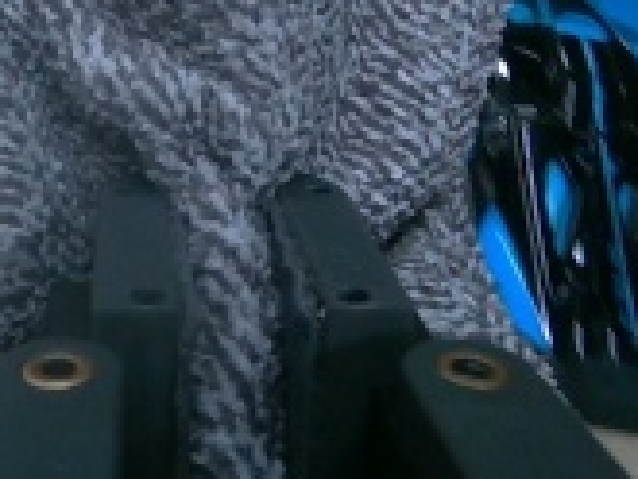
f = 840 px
the spot at (203,419) z-depth - 7.7 cm
closest to lens, the spot at (574,345) or the spot at (168,148) - The spot at (168,148)
depth reading for the spot at (520,407) - 6.7 cm
